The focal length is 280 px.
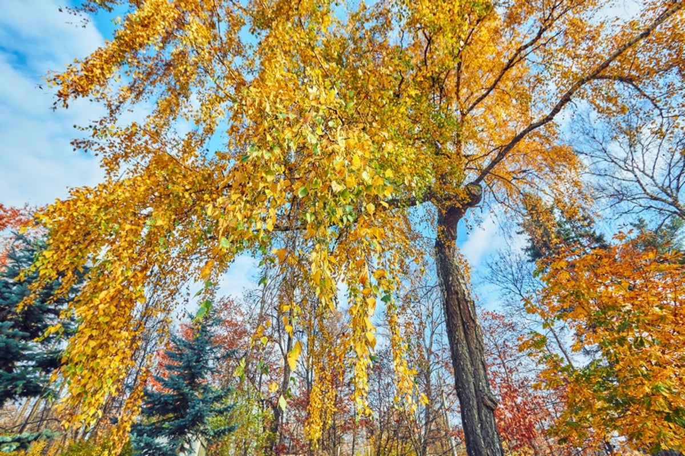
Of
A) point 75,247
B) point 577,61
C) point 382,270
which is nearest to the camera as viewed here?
point 382,270

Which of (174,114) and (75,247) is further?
(174,114)

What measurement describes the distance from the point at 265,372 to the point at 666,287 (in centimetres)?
507

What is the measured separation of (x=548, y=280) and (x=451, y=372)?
8501 mm

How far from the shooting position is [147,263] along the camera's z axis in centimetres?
324

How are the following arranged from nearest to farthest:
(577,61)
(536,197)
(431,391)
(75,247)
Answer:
(75,247) < (577,61) < (536,197) < (431,391)

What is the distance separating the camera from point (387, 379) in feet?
34.3

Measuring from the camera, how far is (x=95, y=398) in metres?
2.51

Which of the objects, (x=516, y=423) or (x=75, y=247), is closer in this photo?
(x=75, y=247)

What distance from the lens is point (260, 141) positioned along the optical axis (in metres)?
1.73

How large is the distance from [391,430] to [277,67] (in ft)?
32.6

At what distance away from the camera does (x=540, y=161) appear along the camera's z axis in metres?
6.64

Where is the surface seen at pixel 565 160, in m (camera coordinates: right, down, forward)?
(5.06, -1.54, 6.44)

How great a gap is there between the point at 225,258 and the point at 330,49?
3.45 metres

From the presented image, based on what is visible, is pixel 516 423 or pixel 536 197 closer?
pixel 536 197

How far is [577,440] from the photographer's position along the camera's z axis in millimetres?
3684

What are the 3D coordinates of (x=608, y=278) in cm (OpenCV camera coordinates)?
(365, 70, 390)

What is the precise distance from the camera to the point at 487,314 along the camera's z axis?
44.2ft

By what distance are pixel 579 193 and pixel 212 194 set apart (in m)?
7.34

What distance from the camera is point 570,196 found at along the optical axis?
620 centimetres

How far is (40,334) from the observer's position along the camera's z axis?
7.28m

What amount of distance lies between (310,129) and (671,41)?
21.4 ft

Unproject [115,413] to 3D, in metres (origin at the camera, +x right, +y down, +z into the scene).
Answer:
(-11.83, 9.65, 14.80)
